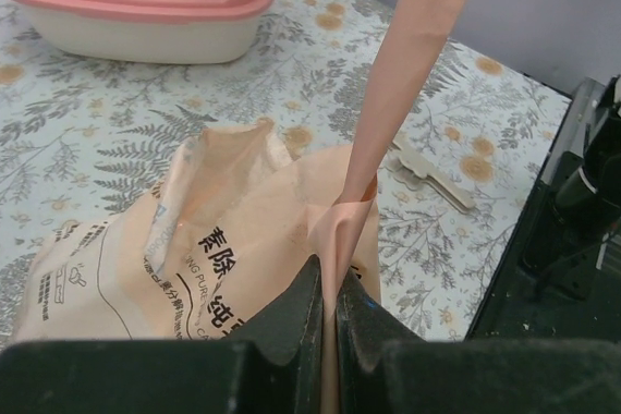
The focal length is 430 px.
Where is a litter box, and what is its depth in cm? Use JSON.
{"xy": [194, 14], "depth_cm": 41.8}
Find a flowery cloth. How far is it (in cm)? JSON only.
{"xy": [89, 131], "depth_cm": 41.6}
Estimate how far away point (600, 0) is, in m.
0.559
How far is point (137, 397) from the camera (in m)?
0.030
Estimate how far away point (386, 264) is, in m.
0.388
